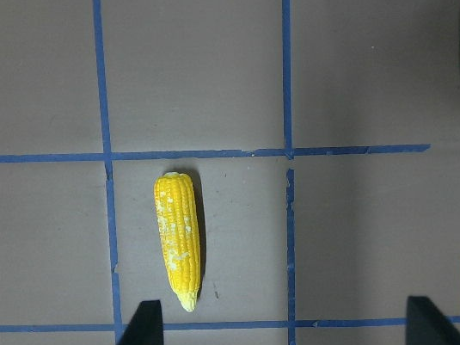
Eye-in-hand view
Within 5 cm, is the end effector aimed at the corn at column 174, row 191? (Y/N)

N.

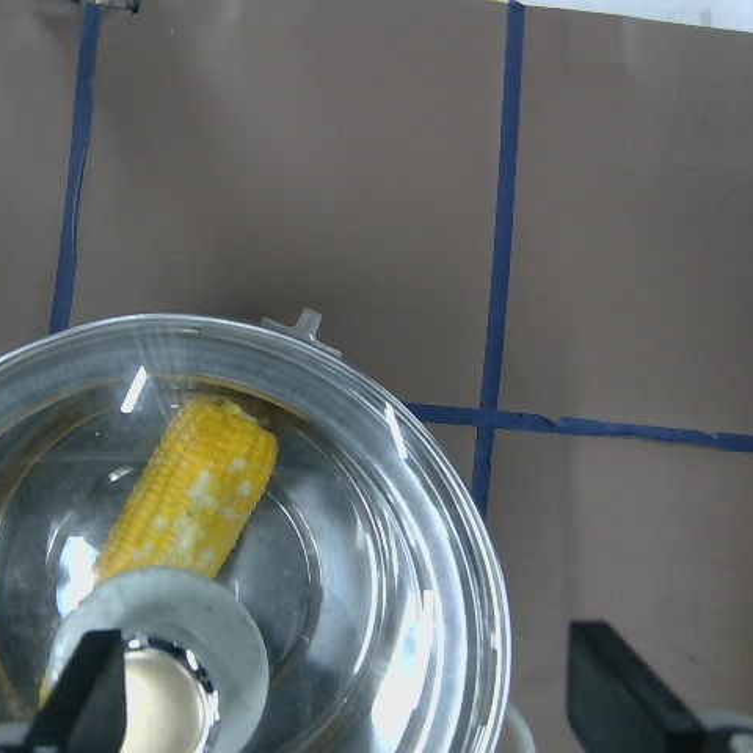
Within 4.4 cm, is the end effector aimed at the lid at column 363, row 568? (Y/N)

N.

